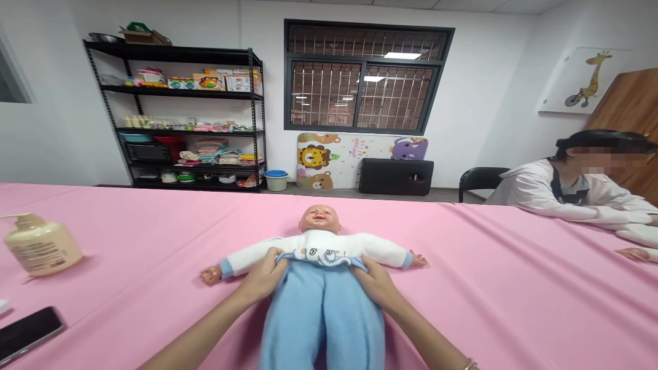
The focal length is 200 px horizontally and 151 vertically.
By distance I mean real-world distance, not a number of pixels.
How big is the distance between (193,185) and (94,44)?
1.927m

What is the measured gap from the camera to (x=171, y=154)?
7.285 feet

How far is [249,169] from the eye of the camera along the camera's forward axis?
2239mm

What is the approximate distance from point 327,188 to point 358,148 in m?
0.765

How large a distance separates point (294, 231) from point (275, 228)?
5.9cm

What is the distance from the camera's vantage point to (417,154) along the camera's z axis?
258.4 centimetres

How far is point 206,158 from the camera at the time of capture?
223.4 centimetres

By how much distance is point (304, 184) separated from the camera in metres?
2.427

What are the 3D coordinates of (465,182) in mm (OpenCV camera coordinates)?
(894, -32, 1349)

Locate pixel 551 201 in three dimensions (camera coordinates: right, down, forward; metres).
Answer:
(0.943, 0.087, 0.911)

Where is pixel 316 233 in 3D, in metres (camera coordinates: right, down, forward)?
(-0.033, 0.154, 0.499)

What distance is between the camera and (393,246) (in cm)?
50.1

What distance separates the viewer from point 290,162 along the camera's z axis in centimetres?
232.9

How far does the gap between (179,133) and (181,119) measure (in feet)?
0.791

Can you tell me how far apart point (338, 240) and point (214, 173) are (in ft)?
7.686

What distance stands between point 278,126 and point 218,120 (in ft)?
2.364

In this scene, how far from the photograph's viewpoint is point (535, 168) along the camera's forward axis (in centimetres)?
103.9

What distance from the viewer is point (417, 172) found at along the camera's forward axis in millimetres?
2595
